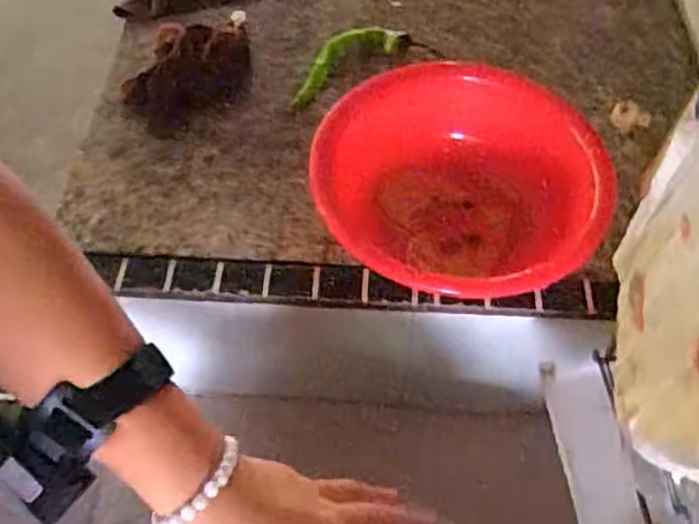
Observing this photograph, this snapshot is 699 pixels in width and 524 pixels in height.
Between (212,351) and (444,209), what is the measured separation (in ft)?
0.801

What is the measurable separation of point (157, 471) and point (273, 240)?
0.907ft

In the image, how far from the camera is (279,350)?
0.645 m

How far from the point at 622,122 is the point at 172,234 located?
428 mm

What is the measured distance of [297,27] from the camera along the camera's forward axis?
74.5 cm

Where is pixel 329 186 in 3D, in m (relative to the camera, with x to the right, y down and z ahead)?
(-0.017, -0.063, 0.590)

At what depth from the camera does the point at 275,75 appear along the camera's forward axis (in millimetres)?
707

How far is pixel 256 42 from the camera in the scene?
727 millimetres

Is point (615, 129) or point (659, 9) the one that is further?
point (659, 9)

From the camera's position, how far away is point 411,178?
62.2 cm

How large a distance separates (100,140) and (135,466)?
0.389 meters

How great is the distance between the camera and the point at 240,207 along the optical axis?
627 millimetres

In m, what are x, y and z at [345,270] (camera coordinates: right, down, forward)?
(-0.003, 0.007, 0.595)

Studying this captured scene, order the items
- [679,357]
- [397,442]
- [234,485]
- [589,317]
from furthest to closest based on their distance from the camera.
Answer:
[397,442], [589,317], [234,485], [679,357]

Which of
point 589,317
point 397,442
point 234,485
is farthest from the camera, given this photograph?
point 397,442

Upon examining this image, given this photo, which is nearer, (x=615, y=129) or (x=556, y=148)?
(x=556, y=148)

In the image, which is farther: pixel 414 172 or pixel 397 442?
pixel 397 442

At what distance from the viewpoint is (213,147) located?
66.3cm

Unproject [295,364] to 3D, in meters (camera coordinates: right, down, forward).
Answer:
(-0.050, 0.095, 0.660)

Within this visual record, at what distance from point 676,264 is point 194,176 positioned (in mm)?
428

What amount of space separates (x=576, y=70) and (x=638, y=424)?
1.600 ft

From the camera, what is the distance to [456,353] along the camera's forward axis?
0.634 m

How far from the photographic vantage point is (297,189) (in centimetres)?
63.6
